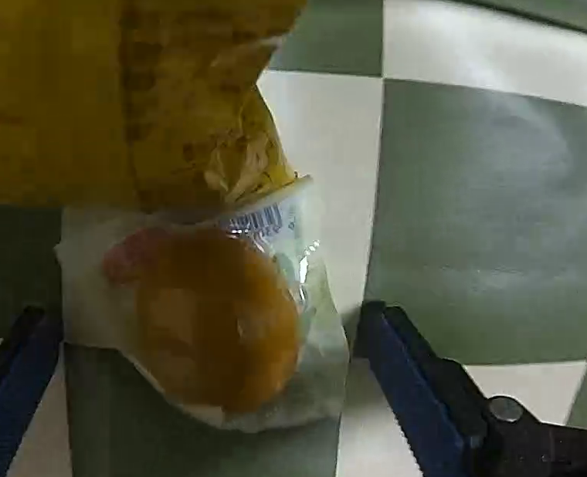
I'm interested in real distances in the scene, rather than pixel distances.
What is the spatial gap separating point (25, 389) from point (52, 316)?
22 millimetres

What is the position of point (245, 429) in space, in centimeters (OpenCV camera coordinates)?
(-1.1, 5.2, 12.1)

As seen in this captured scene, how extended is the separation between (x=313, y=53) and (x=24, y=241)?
0.084 meters

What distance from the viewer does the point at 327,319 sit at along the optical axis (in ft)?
0.385

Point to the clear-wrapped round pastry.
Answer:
(208, 323)

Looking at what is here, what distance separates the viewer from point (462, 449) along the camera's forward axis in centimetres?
7.5

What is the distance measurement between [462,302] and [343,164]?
51 mm

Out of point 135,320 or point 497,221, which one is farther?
point 497,221

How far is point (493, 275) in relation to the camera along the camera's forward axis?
0.124 meters

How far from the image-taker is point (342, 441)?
130 millimetres

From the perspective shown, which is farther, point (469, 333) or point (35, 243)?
point (469, 333)

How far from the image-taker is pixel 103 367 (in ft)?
0.373

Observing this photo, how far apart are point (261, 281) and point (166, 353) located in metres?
0.027

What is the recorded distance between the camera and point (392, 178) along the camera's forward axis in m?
0.115

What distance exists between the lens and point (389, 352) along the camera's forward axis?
0.353 feet

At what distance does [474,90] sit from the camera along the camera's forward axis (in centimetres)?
11.3

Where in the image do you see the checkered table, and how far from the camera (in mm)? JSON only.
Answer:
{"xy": [502, 153], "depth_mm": 118}

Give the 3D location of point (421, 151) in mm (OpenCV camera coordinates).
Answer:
(32, -21, 115)
